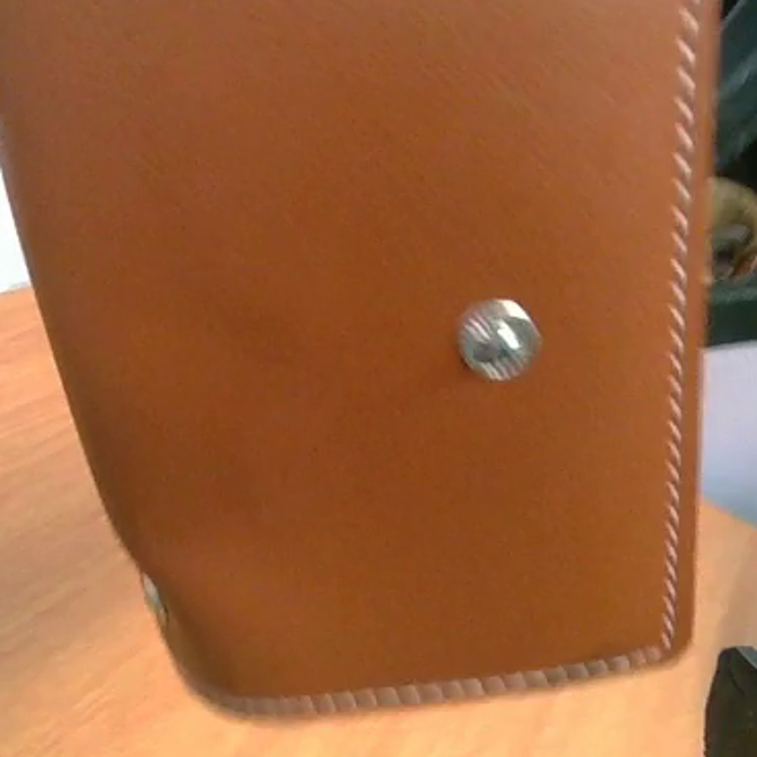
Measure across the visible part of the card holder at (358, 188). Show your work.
Physical size ≈ 7.2 cm
Opposite edges: (44, 317), (704, 317)
Size in pixels = 704 - 44 = 660 px
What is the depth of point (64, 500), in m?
0.520
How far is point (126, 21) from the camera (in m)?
0.074
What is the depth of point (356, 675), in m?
0.099
